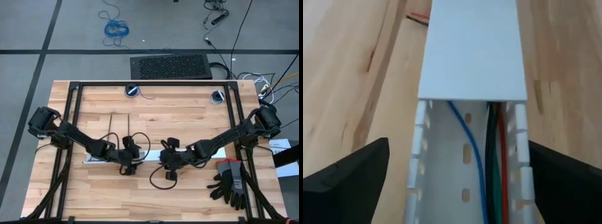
lens-to-spot at pixel (535, 94) distance: 5.9 in
the spot at pixel (563, 213)/the spot at pixel (395, 73) farther from lens: the spot at pixel (395, 73)
closest between the spot at pixel (345, 177) and the spot at pixel (473, 71): the spot at pixel (345, 177)
the spot at pixel (388, 147) distance from lens: 4.0 in
distance between the spot at pixel (395, 73) and the spot at pixel (535, 94): 4.3 in
camera depth of the spot at pixel (438, 59): 4.5 in
